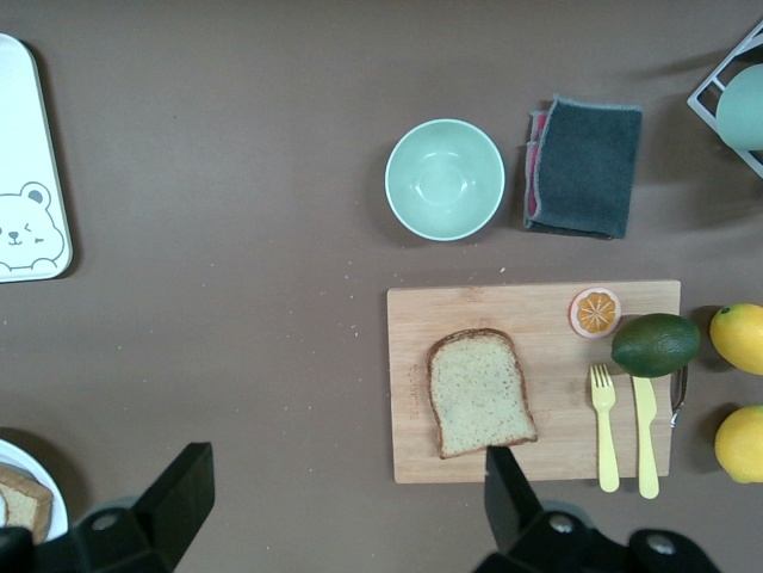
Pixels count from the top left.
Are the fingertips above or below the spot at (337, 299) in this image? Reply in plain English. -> The fingertips appear below the spot at (337, 299) in the image.
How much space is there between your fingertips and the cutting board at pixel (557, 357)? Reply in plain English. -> The distance from the fingertips to the cutting board at pixel (557, 357) is 416mm.
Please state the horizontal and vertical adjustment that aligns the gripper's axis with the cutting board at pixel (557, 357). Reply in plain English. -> In the gripper's frame, pointing the fingers straight at the cutting board at pixel (557, 357) calls for a shift of 211mm to the right and 60mm down.
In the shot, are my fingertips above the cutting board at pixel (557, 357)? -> No.
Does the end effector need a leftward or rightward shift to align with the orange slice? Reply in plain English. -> To grasp the orange slice, the jaws have to slide right.
